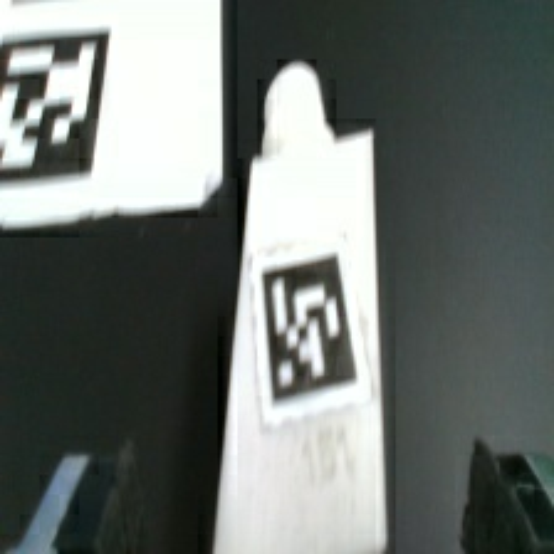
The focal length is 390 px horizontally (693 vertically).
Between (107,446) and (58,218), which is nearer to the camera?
(107,446)

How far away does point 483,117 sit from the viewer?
0.166 metres

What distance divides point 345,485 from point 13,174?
0.144 meters

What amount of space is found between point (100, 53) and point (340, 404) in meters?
0.146

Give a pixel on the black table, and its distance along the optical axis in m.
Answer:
[471,248], 0.144 m

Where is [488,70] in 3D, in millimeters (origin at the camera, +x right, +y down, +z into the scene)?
(93, -51, 175)

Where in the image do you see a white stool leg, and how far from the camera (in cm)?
(302, 298), 9.6 cm

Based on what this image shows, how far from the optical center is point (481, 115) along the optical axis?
0.166m

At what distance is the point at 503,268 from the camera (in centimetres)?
14.2

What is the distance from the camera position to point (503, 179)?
0.509ft

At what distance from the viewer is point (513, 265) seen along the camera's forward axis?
0.142m

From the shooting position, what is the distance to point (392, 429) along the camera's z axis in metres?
0.122

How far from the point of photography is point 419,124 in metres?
0.164

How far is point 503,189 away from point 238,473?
0.127 metres

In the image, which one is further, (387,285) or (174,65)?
(174,65)

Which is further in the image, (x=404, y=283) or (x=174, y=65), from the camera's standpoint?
(x=174, y=65)

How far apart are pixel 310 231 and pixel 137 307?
0.067 m

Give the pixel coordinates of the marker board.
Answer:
(100, 112)

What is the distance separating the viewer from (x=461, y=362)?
0.130m

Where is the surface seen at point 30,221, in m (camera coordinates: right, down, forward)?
(-0.092, -0.011, 0.145)
